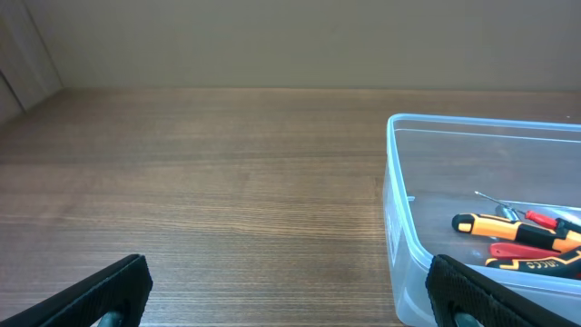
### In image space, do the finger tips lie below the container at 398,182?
yes

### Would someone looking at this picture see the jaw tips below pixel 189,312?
no

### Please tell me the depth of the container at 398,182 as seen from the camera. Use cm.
22.1 centimeters

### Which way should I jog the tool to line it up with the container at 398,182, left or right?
right

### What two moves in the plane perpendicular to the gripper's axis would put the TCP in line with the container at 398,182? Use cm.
8.2 centimeters to the right, 3.7 centimeters down

